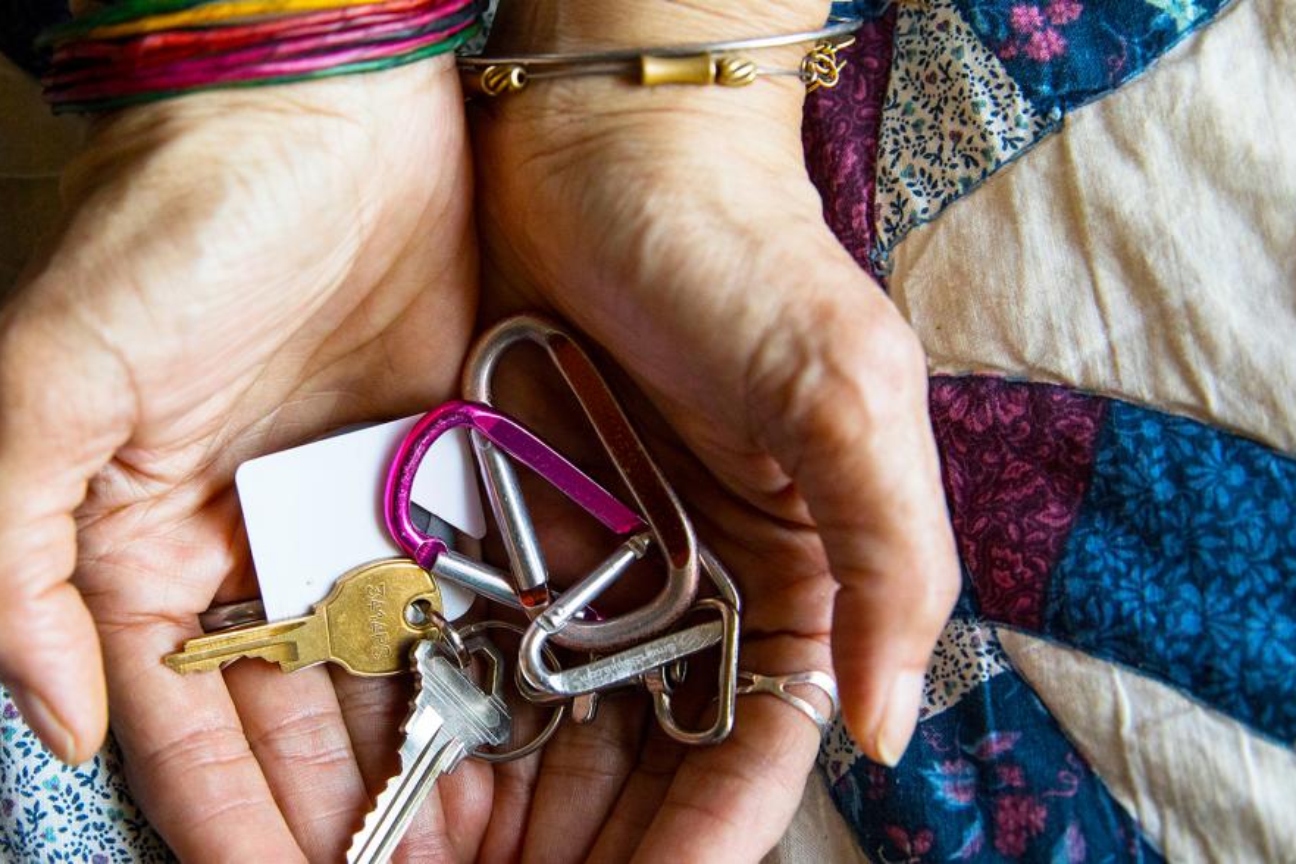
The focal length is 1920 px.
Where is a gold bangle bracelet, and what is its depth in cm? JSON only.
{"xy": [676, 62], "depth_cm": 31.4}
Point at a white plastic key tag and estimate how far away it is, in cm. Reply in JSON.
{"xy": [344, 512], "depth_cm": 32.7}
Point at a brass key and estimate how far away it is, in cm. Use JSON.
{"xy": [334, 628], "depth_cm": 31.8}
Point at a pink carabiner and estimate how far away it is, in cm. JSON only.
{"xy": [509, 445], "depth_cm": 32.2}
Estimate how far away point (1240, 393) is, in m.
0.30
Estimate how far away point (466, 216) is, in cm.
33.6
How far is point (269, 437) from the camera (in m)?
0.33
